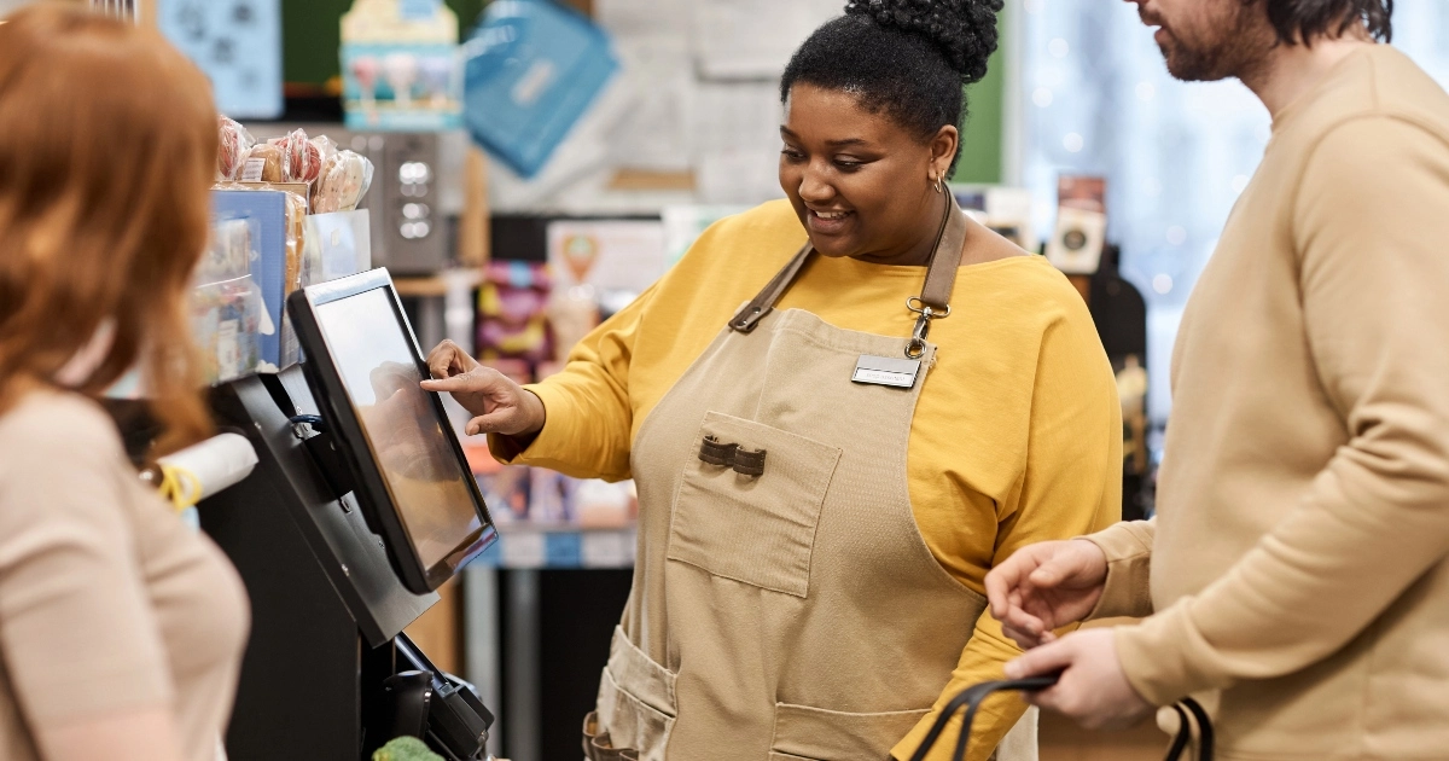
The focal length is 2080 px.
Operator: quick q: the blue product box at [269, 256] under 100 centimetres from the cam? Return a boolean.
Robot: false
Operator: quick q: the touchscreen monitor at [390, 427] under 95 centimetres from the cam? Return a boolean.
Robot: false
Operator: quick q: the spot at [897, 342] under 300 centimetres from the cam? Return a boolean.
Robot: true
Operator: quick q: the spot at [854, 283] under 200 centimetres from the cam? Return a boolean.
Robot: false
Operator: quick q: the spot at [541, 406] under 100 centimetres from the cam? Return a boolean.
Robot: false
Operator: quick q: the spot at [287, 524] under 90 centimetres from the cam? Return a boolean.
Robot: false
